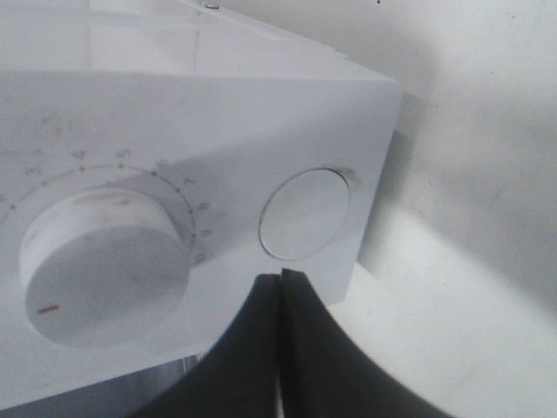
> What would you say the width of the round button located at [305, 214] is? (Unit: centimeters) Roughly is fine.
4cm
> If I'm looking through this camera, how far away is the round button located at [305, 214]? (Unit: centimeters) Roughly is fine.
It's 15cm away.
